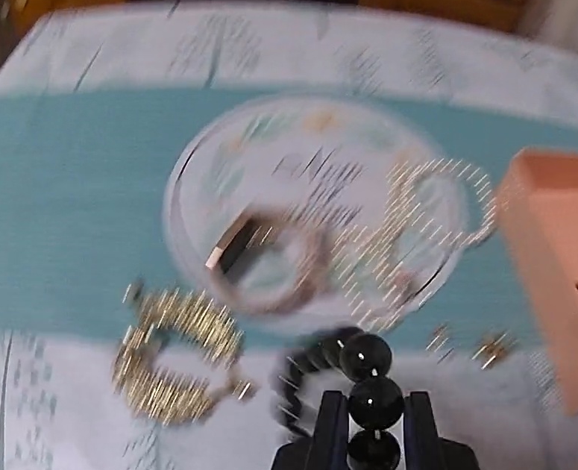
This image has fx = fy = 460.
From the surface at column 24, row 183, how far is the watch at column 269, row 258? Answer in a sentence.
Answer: The Euclidean distance from the surface at column 24, row 183 to the watch at column 269, row 258 measures 210 millimetres.
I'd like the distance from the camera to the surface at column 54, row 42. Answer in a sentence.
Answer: The estimated depth of the surface at column 54, row 42 from the camera is 435 millimetres.
